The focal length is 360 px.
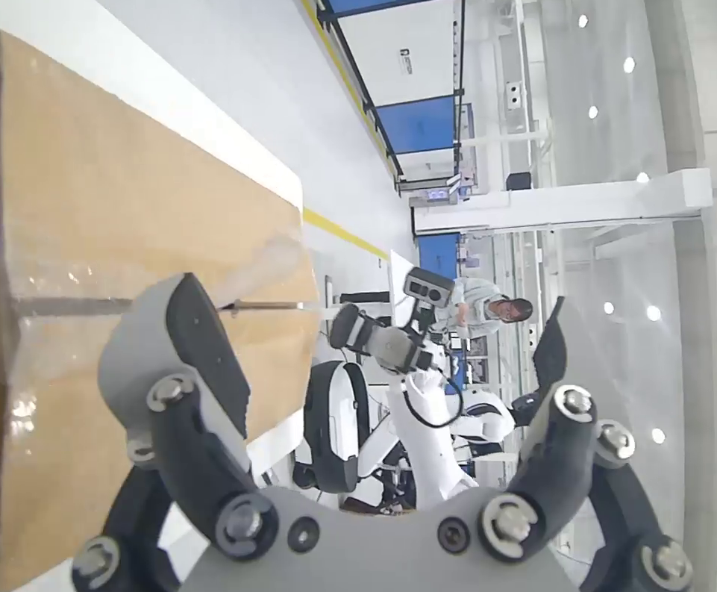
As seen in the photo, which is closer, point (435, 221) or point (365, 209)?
point (365, 209)

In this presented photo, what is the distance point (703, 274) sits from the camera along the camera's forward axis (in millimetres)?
3820

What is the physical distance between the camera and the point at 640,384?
15.947ft

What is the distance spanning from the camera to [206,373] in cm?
9.3

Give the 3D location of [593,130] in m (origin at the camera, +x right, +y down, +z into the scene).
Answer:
(3.516, -2.485, 4.971)

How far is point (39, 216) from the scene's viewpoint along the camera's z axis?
0.517 ft

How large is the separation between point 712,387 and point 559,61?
16.136 ft

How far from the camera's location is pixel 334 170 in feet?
9.438

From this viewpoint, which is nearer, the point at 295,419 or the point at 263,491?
the point at 263,491

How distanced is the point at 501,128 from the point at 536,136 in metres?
0.585

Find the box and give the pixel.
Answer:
(80, 247)

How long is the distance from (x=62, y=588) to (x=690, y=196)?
526.0 cm

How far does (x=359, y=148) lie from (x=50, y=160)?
3.613 meters

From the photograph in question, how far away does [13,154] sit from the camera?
0.481 ft

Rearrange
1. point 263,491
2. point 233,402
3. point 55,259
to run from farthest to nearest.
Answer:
point 55,259 > point 233,402 > point 263,491

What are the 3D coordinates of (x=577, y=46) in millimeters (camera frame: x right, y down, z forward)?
(3284, -3754, 4878)

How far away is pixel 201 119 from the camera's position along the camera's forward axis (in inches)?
19.81

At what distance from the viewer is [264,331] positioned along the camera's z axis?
0.342 metres
